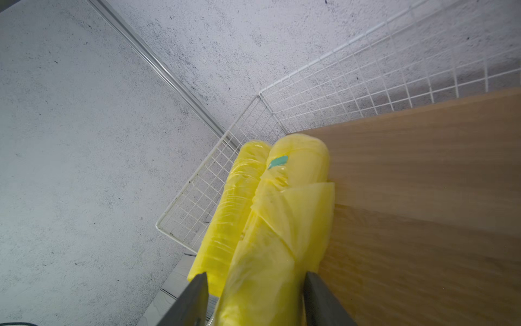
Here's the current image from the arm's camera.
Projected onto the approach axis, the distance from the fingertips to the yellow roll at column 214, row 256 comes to 29 millimetres.
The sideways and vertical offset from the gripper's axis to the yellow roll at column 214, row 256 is 31 millimetres to the left and 20 millimetres down.
